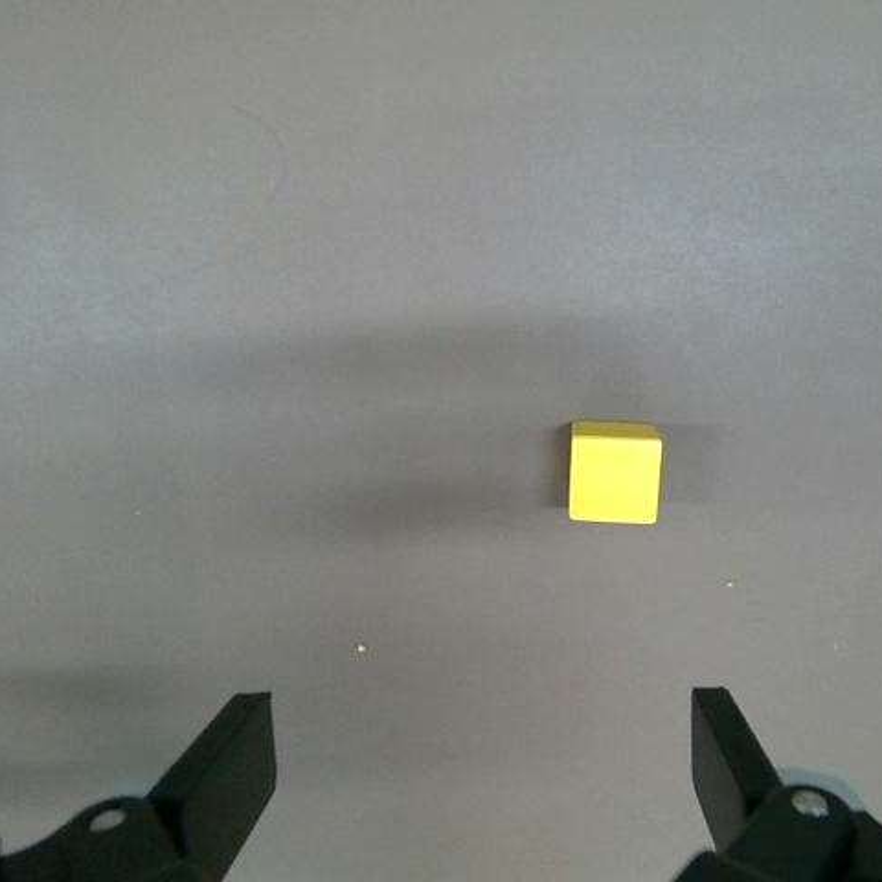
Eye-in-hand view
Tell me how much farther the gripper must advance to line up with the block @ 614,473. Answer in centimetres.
About 24 centimetres.
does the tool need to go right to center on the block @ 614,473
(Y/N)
Y
